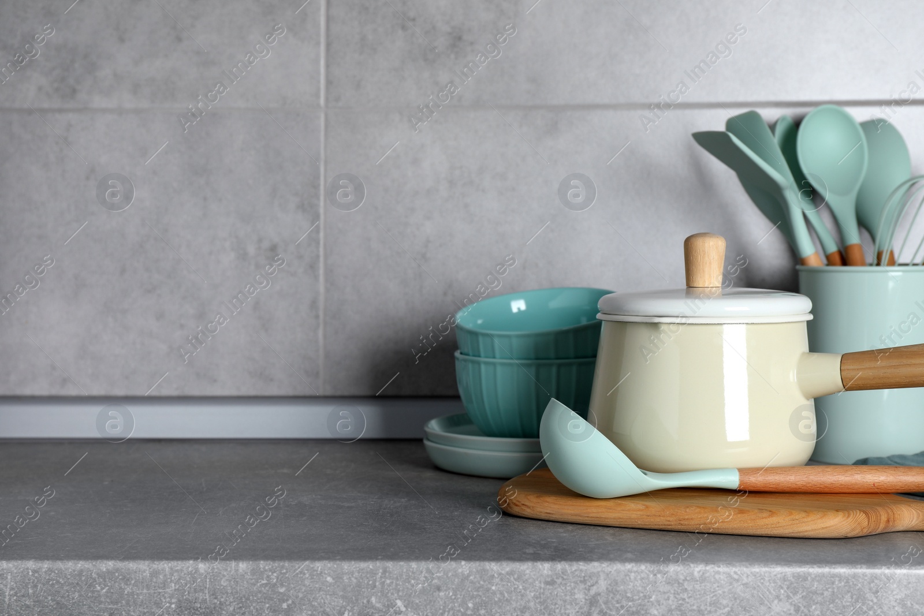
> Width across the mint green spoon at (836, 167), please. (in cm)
approx. 6.1cm
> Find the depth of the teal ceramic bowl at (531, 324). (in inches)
approx. 38.4in
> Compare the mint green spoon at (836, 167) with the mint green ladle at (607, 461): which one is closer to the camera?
the mint green ladle
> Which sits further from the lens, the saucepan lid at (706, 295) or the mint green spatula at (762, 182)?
the mint green spatula
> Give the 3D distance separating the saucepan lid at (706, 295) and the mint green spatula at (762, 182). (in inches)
approx. 10.4in
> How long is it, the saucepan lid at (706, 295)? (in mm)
approx. 151mm
